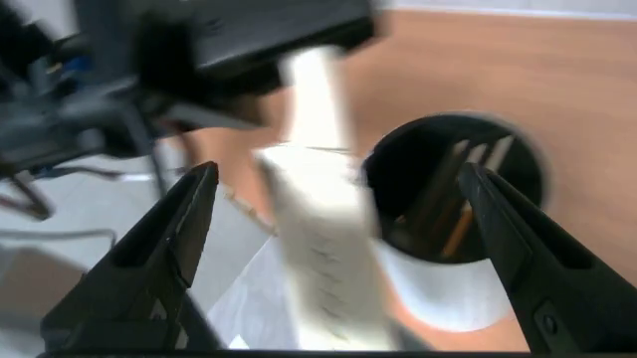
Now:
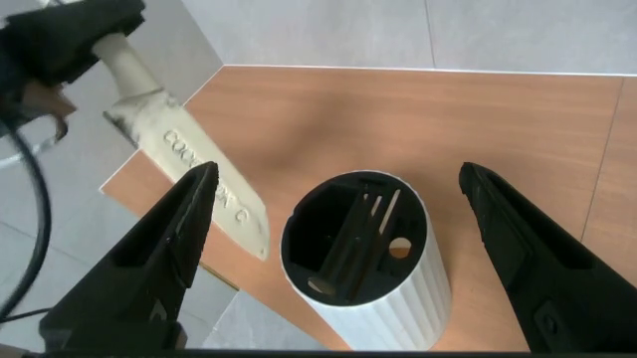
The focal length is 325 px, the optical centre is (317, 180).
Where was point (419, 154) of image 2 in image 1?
[499, 110]
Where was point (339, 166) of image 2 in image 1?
[401, 118]
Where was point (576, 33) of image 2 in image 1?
out of view
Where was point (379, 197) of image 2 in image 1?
[481, 145]
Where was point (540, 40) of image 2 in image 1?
out of view
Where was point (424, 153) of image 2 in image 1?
[505, 109]
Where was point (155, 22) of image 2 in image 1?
out of view
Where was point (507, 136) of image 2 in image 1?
[617, 94]
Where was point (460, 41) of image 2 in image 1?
out of view
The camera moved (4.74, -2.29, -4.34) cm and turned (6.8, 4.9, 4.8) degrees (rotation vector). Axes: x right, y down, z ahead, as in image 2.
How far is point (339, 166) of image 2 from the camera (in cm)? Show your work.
In image 1: (401, 118)
Lens distortion: small
With the camera's turn undone = (401, 118) rotated by (-6.8, -4.9, -4.8) degrees = (367, 153)
Disparity in x = 367 - 339 = 28 px
Pixels from centre = 367 - 317 = 50 px
Depth = (focal length * move right - pixels from centre * move ahead) / disparity = (325 * 4.74 - 50 * (-4.34)) / 28 = (1540.5 - (-217)) / 28 = 1757.5 / 28 = 62.8 cm
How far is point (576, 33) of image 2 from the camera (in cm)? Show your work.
In image 1: out of view, so can't triangulate
Depth by eye ~ 44.3 cm
